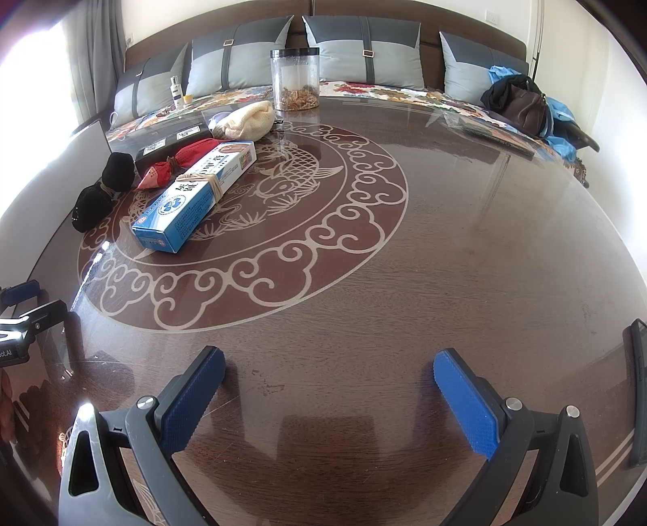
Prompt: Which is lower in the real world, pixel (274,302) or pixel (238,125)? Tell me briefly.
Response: Of pixel (274,302) and pixel (238,125), pixel (274,302) is lower.

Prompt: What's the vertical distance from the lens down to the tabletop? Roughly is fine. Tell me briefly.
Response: The lens's height over the tabletop is 12 centimetres.

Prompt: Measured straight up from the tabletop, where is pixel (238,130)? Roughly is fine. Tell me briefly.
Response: Relative to the tabletop, the height of pixel (238,130) is 3 centimetres.

